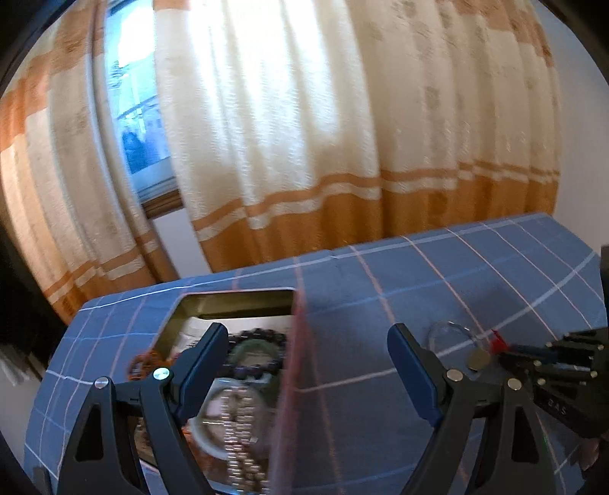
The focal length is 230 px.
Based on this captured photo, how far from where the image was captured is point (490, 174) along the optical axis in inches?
27.68

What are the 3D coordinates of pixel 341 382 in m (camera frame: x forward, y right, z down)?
(0.187, 0.031, 0.106)

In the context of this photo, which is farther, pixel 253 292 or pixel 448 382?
pixel 253 292

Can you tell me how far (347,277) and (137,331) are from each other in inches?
12.24

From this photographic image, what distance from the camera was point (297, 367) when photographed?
0.597 feet

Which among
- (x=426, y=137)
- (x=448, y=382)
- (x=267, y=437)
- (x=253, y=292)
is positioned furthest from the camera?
(x=426, y=137)

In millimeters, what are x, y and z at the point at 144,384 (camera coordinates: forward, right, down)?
(58, -56, 42)

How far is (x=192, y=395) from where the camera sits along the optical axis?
0.215 feet

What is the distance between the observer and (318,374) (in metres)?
0.198

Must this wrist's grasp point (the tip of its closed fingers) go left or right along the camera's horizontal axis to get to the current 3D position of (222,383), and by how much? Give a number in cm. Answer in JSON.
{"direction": "left", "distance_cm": 7.0}

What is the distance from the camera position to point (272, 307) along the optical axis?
0.252 meters

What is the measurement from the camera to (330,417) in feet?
0.529

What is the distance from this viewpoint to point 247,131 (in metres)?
0.480

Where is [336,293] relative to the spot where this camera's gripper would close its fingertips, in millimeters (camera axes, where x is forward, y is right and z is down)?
(148, 35, 2)

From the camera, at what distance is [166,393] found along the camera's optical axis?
2.36 inches

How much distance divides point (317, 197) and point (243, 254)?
0.976 ft

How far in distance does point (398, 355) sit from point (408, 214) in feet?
2.266

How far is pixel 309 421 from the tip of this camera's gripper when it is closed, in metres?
0.100

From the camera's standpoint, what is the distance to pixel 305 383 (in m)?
0.192

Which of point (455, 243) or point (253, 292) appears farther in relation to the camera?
point (455, 243)

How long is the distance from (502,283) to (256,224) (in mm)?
548

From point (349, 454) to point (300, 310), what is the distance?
0.139 metres

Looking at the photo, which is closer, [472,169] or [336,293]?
[336,293]

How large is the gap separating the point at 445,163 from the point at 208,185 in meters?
0.706

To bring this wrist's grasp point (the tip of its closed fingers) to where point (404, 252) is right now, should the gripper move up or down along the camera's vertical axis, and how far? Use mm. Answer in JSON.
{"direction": "up", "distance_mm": 50}

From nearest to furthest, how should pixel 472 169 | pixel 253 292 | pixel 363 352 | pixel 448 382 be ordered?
pixel 448 382 → pixel 363 352 → pixel 253 292 → pixel 472 169

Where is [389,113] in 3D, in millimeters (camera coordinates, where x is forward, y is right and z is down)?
(533, 232, -421)
